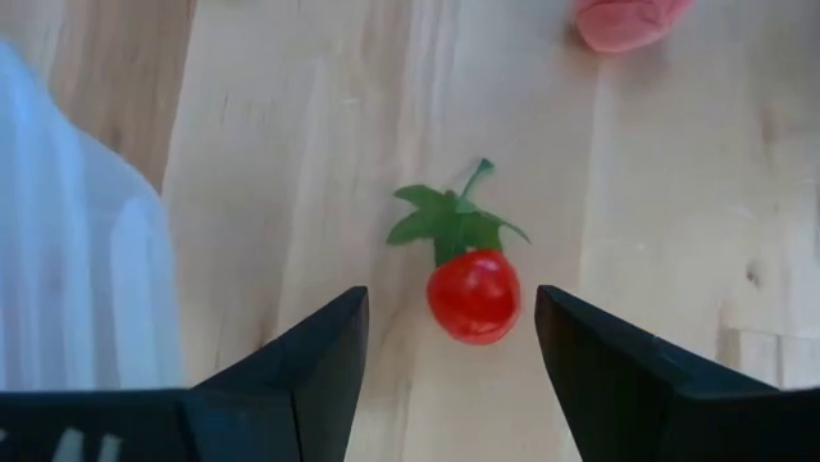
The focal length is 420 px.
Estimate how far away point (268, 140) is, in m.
0.134
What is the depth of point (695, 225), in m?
0.132
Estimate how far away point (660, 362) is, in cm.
6.5
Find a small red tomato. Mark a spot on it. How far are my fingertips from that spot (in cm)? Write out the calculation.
Where the fingertips would meet: at (455, 304), depth ≈ 10.9 cm
Small red tomato: at (474, 294), depth ≈ 11.1 cm
Ahead = object depth − fingertip depth = 11.1 − 10.9 = 0.2 cm
Right of the fingertips ≈ 0.5 cm
Down from the fingertips ≈ -0.2 cm
Straight-line distance = √(ahead² + right² + down²) = √(0.2² + 0.5² + (-0.2)²) = 0.6 cm
